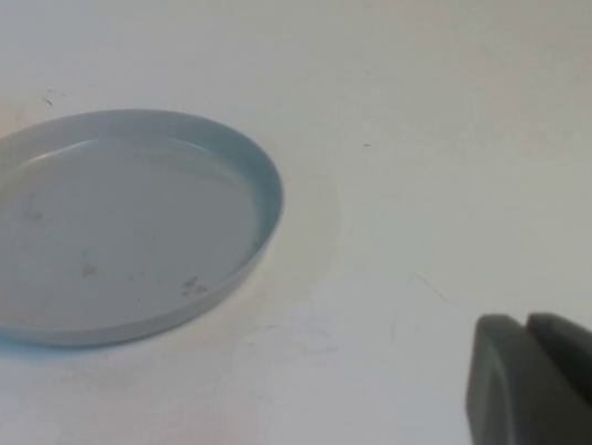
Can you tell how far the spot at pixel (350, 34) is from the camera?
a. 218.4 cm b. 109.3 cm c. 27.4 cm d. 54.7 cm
d.
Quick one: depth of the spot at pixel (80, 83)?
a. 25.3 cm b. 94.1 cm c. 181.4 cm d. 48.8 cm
d.
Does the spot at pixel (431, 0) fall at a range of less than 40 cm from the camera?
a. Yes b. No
b.
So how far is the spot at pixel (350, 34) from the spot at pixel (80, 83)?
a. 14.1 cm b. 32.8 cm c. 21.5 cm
c.
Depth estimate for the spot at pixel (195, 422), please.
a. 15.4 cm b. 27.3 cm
b.
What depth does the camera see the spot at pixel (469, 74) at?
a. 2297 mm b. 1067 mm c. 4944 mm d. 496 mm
d.
